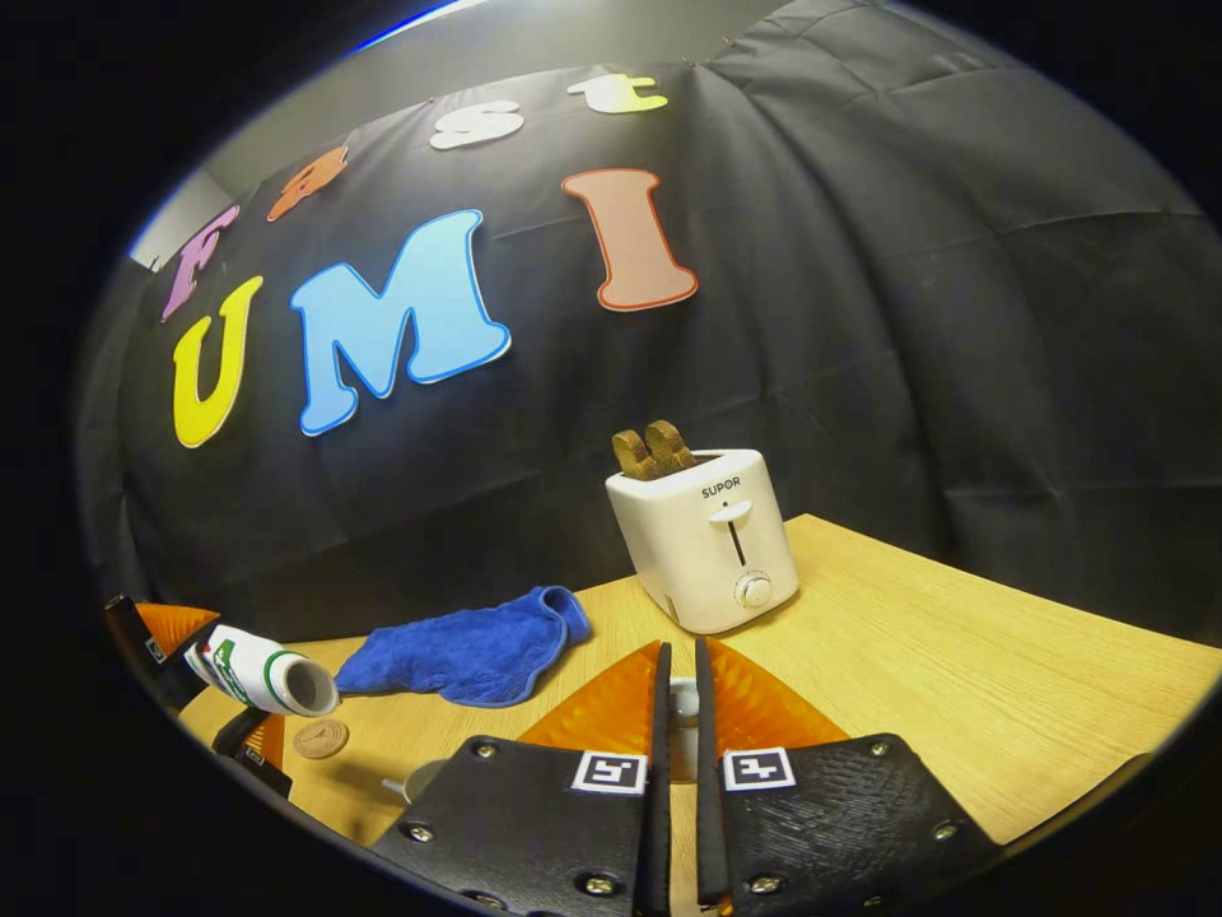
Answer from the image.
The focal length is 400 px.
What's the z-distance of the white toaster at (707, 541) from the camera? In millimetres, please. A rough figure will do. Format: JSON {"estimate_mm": 309}
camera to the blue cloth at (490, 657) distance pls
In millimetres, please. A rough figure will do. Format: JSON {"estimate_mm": 333}
